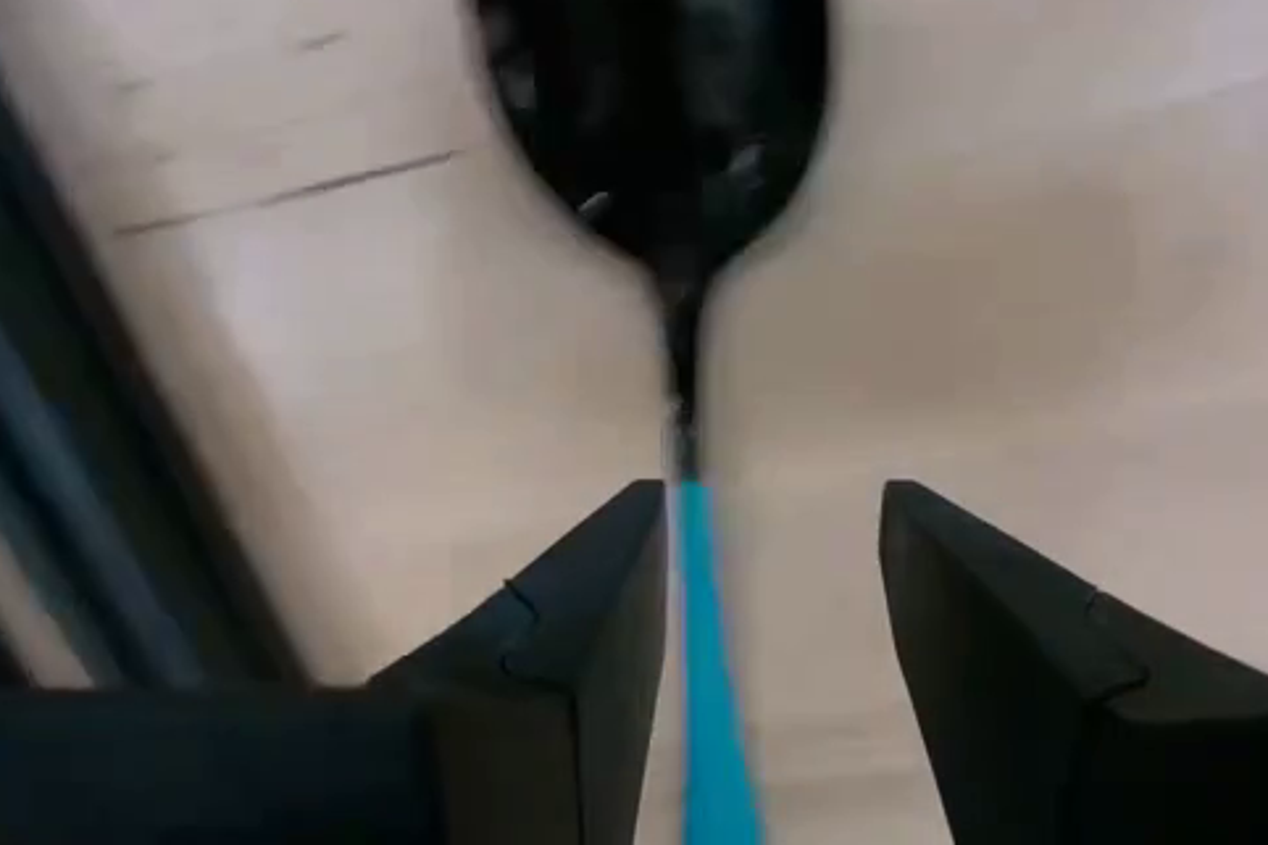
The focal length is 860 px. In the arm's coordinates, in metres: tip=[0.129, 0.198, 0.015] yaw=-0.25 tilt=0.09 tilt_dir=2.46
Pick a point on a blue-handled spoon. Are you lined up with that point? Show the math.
Blue-handled spoon: at (664, 82)
Where the gripper would land: (786, 458)
Error right in the picture ≈ -0.017 m
Error up in the picture ≈ 0.054 m
Picture right, in the arm's axes = (cos(yaw), sin(yaw)) = (cos(-0.25), sin(-0.25)) = (0.969, -0.247)
Picture up, in the arm's axes = (-sin(yaw), cos(yaw)) = (0.247, 0.969)
Move = error right × picture right + error up × picture up = -0.017 × (0.969, -0.247) + 0.054 × (0.247, 0.969) = (-0.003, 0.057) m
Target = tip + move = (0.129, 0.198) + (-0.003, 0.057) = (0.126, 0.255) m
Length of the move = √((-0.003)² + 0.057²) = 0.057 m
Lined up (within 0.02 m)? 0.057 ≥ 0.02, so no
